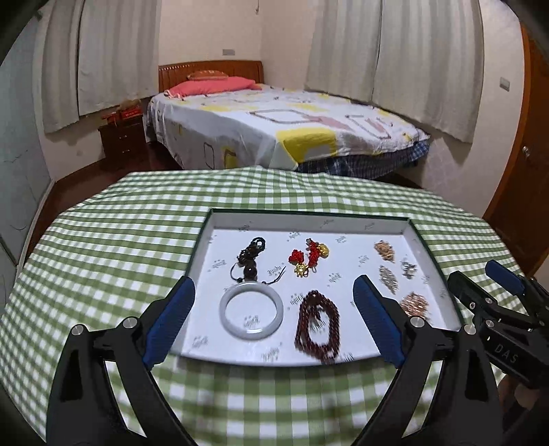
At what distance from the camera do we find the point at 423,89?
101.2 centimetres

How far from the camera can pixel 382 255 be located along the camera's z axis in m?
0.287

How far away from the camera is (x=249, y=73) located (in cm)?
224.5

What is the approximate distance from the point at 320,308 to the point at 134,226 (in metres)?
0.321

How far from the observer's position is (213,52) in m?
1.852

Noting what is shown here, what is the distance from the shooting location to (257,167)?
0.498 metres

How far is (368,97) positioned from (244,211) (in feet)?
5.808

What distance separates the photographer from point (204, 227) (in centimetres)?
27.4

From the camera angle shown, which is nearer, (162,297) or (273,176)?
(162,297)

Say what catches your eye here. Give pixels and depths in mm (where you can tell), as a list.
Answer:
- white bangle [252, 316]
- shallow white tray [308, 223]: 315 mm
- dark red bead bracelet [317, 321]
- dark beaded cord [252, 257]
- tabletop [102, 261]: 242 mm

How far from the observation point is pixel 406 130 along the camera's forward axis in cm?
107.8

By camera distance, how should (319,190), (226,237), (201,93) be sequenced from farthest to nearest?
(201,93) > (319,190) > (226,237)

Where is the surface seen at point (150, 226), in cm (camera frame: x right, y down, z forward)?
(-20.9, 0.8, 31.3)

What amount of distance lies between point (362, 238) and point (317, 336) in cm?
17.9

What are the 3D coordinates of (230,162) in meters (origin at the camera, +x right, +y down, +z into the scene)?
(-0.150, -0.199, 0.691)

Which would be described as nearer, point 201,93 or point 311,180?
point 311,180

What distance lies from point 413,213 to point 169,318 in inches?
17.81

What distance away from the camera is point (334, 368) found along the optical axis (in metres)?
0.167
